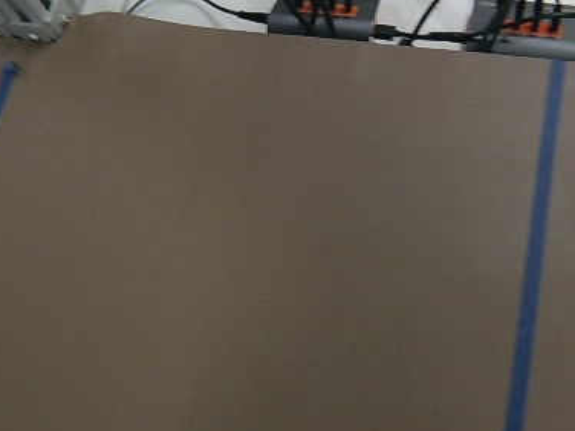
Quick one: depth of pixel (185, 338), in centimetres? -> I'd estimate 45.4 centimetres.
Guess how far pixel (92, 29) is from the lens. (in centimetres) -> It's roughly 54.4 centimetres from the lens.
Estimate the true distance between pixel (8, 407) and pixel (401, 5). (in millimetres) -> Best guess: 456 millimetres.
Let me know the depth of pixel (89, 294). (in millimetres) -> It's 473 millimetres away.
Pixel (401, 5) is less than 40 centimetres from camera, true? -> No.
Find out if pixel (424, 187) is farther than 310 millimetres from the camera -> Yes.
